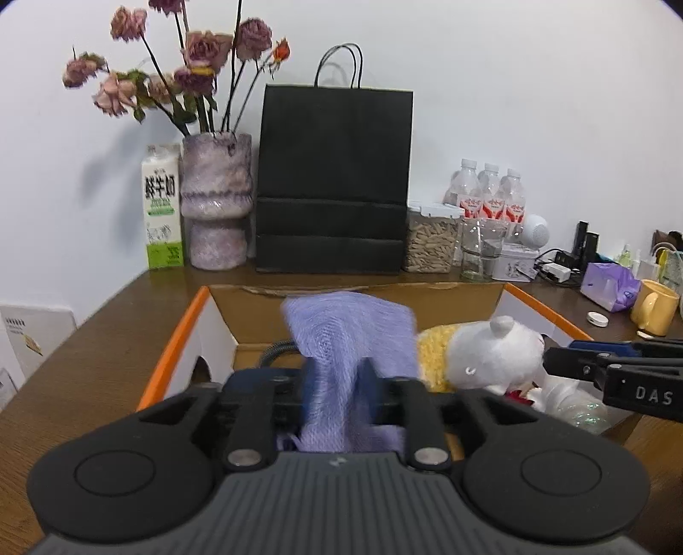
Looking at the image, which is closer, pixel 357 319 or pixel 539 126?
pixel 357 319

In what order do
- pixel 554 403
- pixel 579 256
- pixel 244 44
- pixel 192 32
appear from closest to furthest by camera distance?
pixel 554 403, pixel 192 32, pixel 244 44, pixel 579 256

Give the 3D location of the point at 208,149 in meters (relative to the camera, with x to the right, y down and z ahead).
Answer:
(-0.214, -0.221, 0.456)

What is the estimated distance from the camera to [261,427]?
70mm

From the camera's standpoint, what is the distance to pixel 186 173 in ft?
1.567

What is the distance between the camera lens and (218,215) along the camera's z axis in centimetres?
49.9

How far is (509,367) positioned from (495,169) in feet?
1.920

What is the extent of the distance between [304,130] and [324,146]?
0.043 metres

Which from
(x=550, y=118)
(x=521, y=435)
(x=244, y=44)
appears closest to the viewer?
(x=521, y=435)

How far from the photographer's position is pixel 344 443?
13.5cm

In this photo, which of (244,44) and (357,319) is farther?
(244,44)

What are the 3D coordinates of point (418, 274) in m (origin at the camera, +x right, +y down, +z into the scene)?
(0.146, -0.020, 0.583)

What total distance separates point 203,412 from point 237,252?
510 mm

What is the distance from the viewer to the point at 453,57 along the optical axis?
0.531 m

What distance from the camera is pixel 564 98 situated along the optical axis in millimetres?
566

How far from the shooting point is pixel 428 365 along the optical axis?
0.208 m

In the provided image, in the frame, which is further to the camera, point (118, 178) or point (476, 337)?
point (118, 178)

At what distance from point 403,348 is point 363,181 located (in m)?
0.391

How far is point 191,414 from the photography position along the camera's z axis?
7.3 centimetres

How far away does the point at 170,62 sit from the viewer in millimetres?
479

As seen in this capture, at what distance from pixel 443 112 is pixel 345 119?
0.249 metres

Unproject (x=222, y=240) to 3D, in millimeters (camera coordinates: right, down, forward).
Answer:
(-206, -78, 530)

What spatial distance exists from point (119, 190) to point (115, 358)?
1.595 feet
